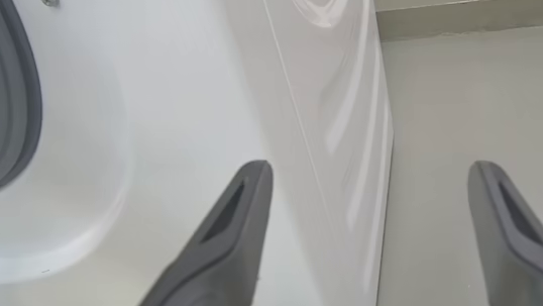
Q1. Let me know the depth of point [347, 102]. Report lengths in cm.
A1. ~48 cm

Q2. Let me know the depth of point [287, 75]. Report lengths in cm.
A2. ~32 cm

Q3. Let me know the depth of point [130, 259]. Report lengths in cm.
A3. ~40 cm

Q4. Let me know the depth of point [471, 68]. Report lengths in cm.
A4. ~94 cm

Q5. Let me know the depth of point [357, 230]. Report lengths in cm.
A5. ~50 cm

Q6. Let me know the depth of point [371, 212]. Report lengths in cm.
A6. ~58 cm

